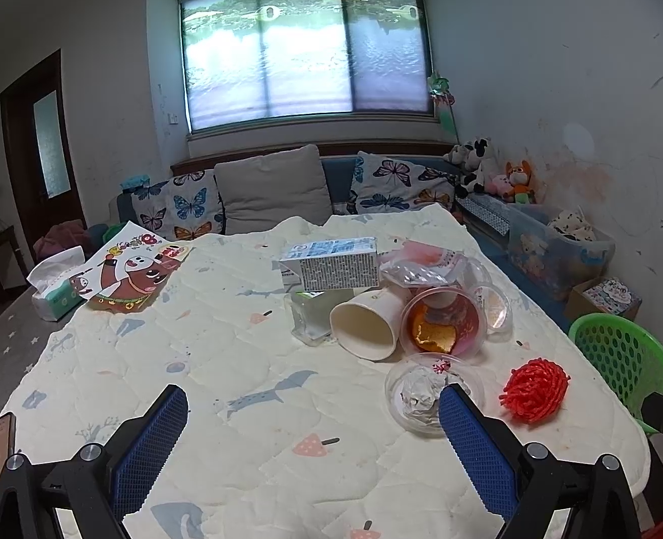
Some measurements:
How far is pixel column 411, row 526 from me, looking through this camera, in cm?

15.4cm

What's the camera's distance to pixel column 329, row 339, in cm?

35.0cm

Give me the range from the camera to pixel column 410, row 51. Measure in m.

2.069m

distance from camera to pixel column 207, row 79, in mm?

2065mm

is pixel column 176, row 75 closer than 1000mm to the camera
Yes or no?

no

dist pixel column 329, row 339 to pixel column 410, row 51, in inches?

105.0in

